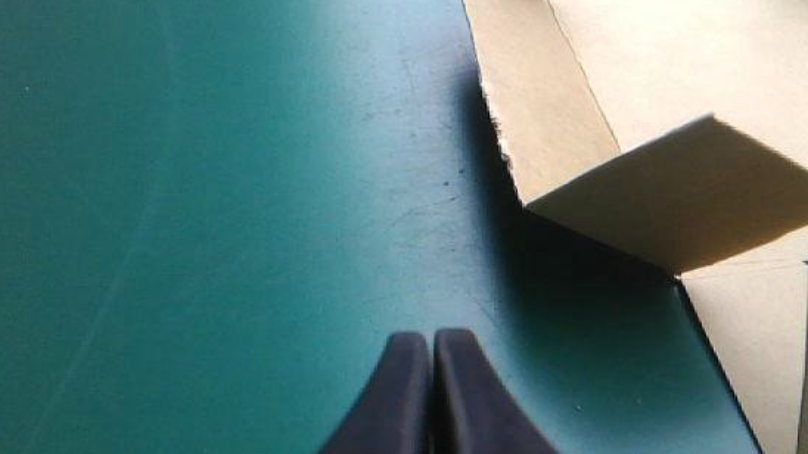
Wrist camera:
Robot, is the teal-green cover at column 180, row 170 under 10 cm from your finger tips?
Answer: No.
